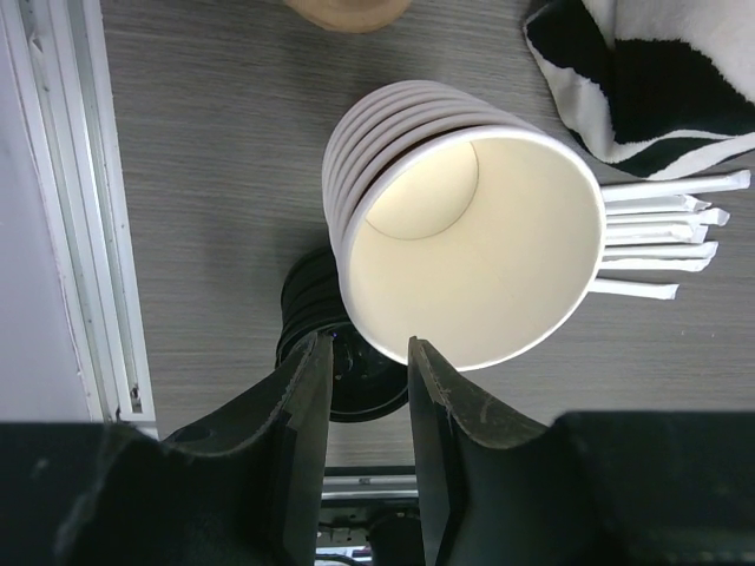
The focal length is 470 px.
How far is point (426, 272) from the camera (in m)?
0.255
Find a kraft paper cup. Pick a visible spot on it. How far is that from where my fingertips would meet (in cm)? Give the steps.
Where the fingertips would meet: at (368, 342), depth: about 14.9 cm
Kraft paper cup: at (467, 230), depth: about 26.4 cm
Forward = object depth - fingertip depth = 26.4 - 14.9 = 11.5 cm
Right of the fingertips: about 5.4 cm
Down from the fingertips: about -5.0 cm
Total distance = sqrt(forward^2 + right^2 + down^2) = sqrt(11.5^2 + 5.4^2 + (-5.0)^2) = 13.7 cm
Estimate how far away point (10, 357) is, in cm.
31.8
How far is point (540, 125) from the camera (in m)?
0.314
